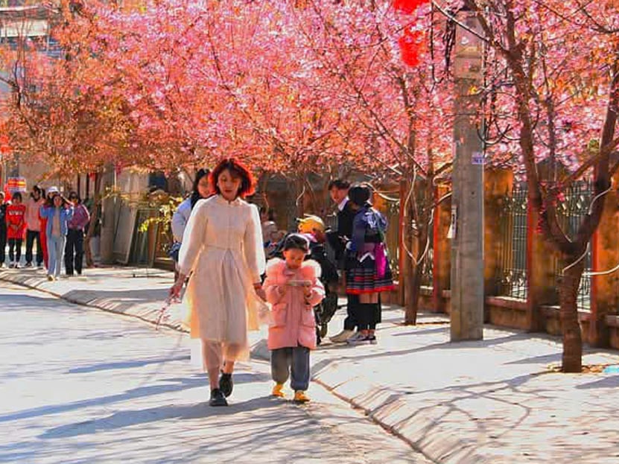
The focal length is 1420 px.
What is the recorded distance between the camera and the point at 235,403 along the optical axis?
11299 mm

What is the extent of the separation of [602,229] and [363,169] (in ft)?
29.3

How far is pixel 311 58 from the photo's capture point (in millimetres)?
18720

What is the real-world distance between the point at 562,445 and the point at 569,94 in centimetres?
728

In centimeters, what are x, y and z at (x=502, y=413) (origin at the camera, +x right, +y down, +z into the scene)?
(139, 131, 1018)

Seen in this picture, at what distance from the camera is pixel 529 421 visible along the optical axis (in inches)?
387

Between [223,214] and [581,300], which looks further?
[581,300]

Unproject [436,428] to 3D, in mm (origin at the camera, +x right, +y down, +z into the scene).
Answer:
(871, 1345, 9707)

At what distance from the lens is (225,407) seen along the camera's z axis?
36.0 ft

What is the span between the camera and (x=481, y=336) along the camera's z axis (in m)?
15.8

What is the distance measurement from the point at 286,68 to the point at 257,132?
114cm

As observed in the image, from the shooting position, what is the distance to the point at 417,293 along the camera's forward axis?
59.6 ft

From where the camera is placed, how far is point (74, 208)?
3028cm

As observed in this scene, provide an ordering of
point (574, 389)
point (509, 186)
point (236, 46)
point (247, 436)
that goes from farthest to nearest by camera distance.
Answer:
point (236, 46), point (509, 186), point (574, 389), point (247, 436)

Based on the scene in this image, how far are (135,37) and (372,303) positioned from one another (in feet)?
46.3

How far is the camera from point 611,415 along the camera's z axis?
10032mm

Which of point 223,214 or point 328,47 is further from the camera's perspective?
point 328,47

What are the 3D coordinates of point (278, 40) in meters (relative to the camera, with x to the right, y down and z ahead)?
(-0.48, -2.94, 21.79)

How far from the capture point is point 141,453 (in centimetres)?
870

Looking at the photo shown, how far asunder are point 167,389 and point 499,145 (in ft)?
31.0

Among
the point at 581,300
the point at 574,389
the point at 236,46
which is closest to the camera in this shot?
the point at 574,389

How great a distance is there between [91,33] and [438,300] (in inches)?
556

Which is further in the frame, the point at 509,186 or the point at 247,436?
the point at 509,186
